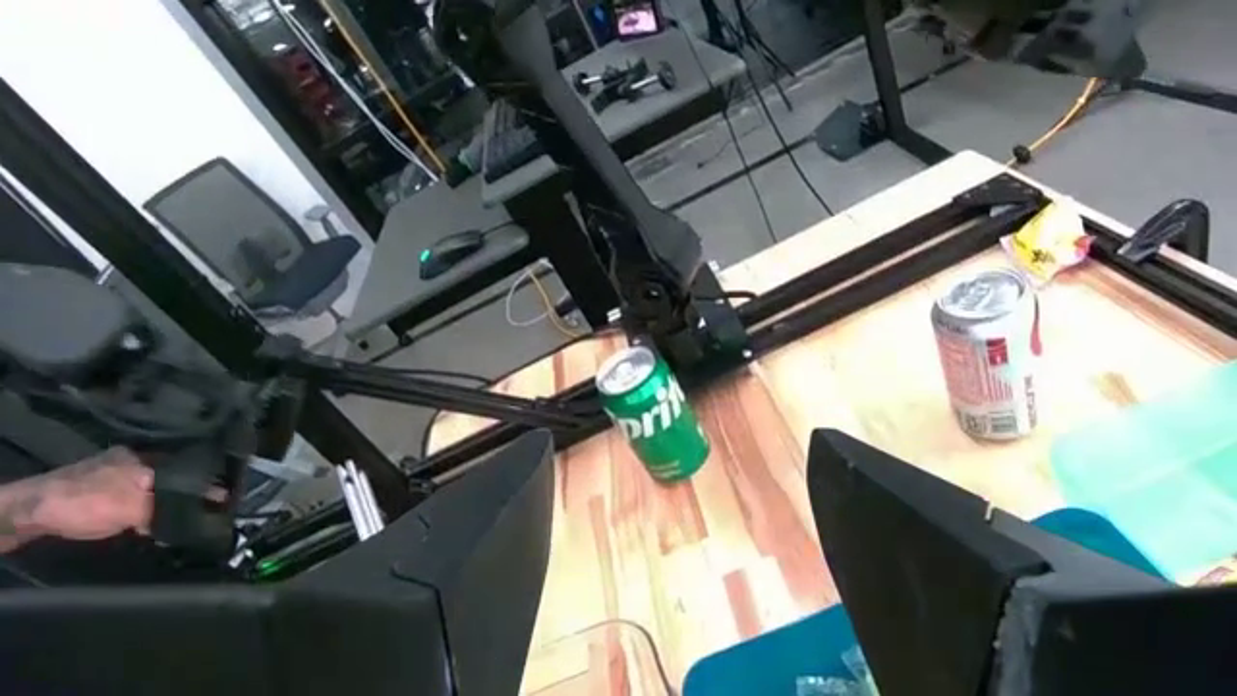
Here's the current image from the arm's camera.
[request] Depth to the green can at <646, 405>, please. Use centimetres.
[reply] ~51.7 cm.
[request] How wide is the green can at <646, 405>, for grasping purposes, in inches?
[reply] ~2.3 in.
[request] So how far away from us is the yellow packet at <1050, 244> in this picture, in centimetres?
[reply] ~55.7 cm.
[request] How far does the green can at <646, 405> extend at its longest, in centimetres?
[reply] ~12.8 cm.
